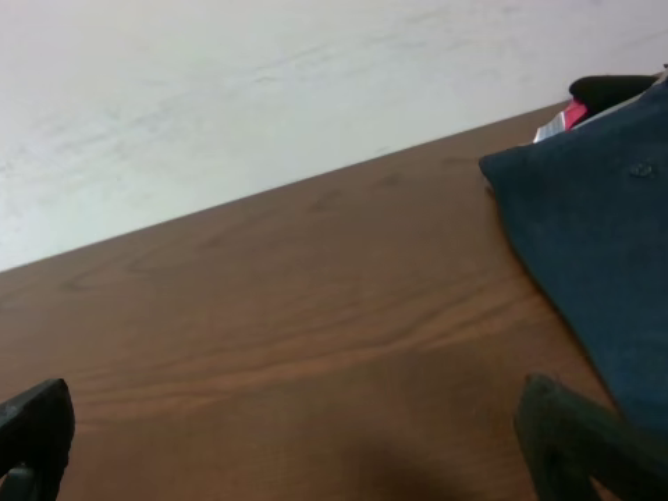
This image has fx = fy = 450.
**what is distance of the surface at (2, 74) to the camera
Answer in mm. Roughly is fine.**
495

**Estimate the true distance between the surface at (81, 156) and the surface at (645, 368). Answer in mm. Roughly is fine.**
605

**i need the depth for the surface at (645, 368)
Answer in mm. Roughly is fine.**
264

**Is it the surface at (636, 436) or the surface at (81, 156) that's farther from the camera?**
surface at (81, 156)

**The surface at (405, 313) — depth (mm)? Roughly is fine.**
356

